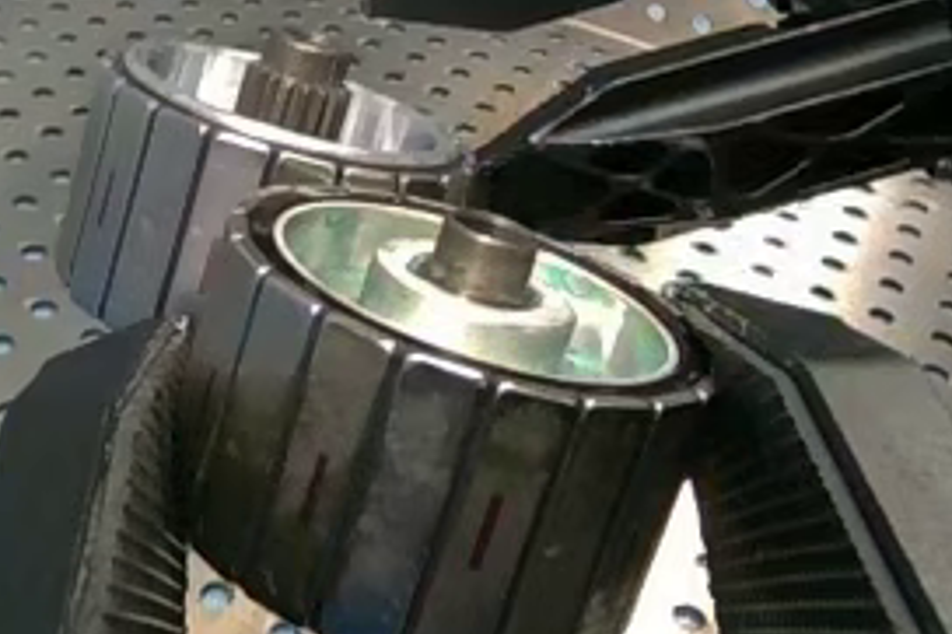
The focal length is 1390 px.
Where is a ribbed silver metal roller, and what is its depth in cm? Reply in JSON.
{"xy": [439, 422], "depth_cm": 8.1}
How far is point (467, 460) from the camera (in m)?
0.082
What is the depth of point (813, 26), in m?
0.198
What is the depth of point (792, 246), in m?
0.353
